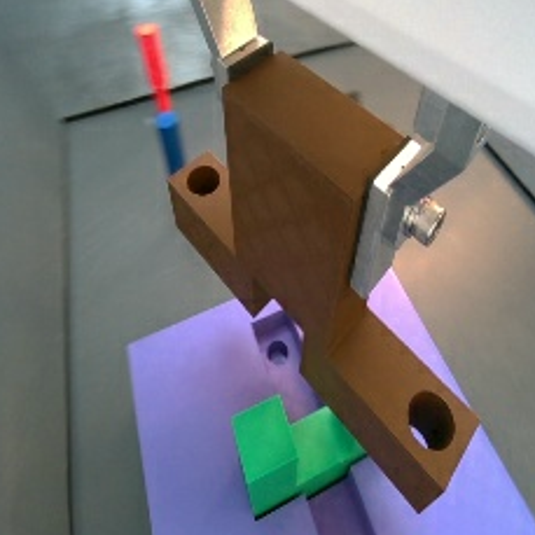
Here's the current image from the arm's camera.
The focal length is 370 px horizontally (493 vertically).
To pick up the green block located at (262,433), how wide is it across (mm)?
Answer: ~30 millimetres
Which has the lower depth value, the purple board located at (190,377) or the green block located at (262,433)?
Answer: the green block
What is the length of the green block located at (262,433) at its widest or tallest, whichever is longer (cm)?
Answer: ~5.9 centimetres
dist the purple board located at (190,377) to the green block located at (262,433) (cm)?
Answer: ~9.6 centimetres
